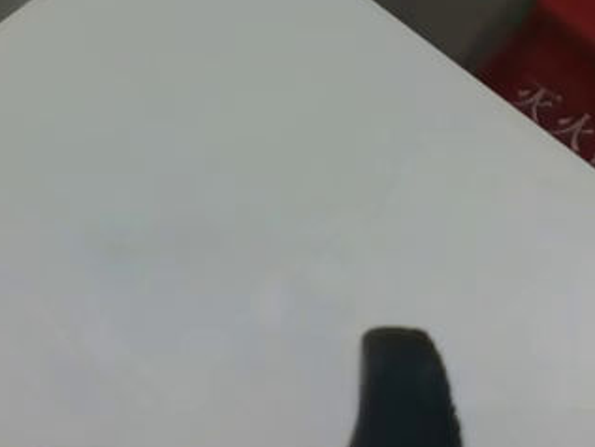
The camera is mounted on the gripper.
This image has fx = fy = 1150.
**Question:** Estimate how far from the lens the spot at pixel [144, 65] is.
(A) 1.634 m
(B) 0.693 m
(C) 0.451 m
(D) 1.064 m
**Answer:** B

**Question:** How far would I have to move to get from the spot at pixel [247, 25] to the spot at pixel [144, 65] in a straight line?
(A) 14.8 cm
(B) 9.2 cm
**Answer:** B

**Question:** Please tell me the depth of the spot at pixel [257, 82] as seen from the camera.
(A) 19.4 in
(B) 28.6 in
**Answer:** B

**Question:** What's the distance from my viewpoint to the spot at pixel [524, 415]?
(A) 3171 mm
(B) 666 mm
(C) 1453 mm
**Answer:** B

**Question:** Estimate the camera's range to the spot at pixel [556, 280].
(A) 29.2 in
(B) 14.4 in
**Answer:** A

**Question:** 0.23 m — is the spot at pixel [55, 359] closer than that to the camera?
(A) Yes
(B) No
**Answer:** B

